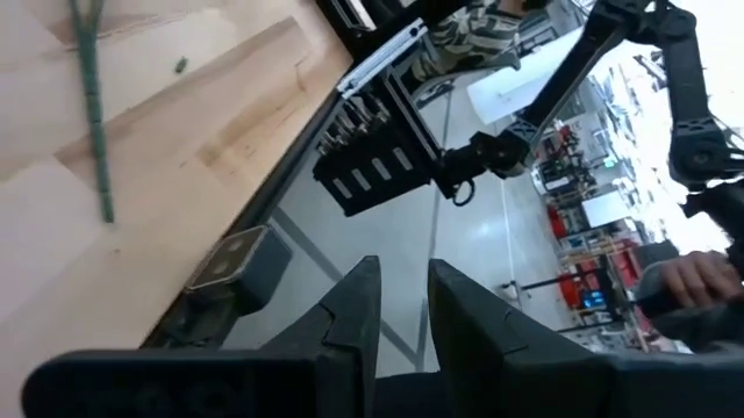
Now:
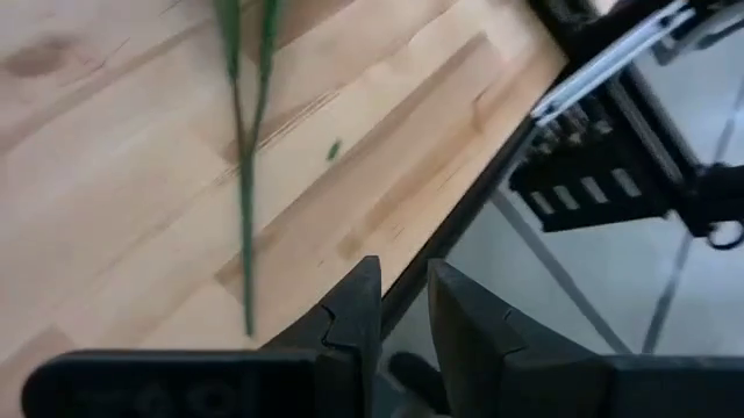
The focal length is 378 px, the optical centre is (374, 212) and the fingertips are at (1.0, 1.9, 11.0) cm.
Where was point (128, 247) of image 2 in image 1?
out of view
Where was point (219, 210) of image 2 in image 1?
[55, 84]
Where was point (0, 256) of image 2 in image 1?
out of view
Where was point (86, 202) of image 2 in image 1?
out of view
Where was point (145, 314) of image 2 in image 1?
out of view
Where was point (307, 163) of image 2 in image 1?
[155, 68]
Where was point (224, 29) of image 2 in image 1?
out of view
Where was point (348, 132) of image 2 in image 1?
[193, 55]
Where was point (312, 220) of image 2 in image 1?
[167, 122]
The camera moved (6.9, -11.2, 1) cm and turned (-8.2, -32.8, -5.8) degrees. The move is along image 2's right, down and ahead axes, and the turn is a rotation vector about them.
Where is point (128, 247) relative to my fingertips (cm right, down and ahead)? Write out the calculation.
Match in image 1: out of view, so can't triangulate
Depth ≈ 21.6 cm
Right of the camera ≈ -14.3 cm
Down from the camera ≈ 2.1 cm
Offset = (right, down, depth) - fingertips = (-14.3, 2.1, 21.6) - (1.0, 1.9, 11.0) = (-15.3, 0.2, 10.6) cm
Is that point where the fingertips would close? no
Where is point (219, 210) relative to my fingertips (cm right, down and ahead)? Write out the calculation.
Match in image 1: (55, 84)
Lens distortion: small
Corrected for the turn = (55, 84) rotated by (8.2, 32.8, 5.8) degrees = (331, 41)
Shift in y = 41 - 210 = -169 px
Pixels from centre = 41 - 212 = -171 px
Depth = (focal length × move down - pixels from centre × move ahead) / shift = (378 × (-11.2) - (-171) × 1) / (-169) = (-4233.6 - (-171)) / (-169) = -4062.6 / (-169) = 24.0 cm
Right of the camera = (x - centre x) × depth / focal length = (219 - 374) × 24.0 / 378 = -9.8 cm
Down from the camera = (y - centre y) × depth / focal length = (210 - 212) × 24.0 / 378 = -0.1 cm
Offset = (right, down, depth) - fingertips = (-9.8, -0.1, 24.0) - (1.0, 1.9, 11.0) = (-10.8, -2.0, 13.0) cm
Is that point where the fingertips would close? no
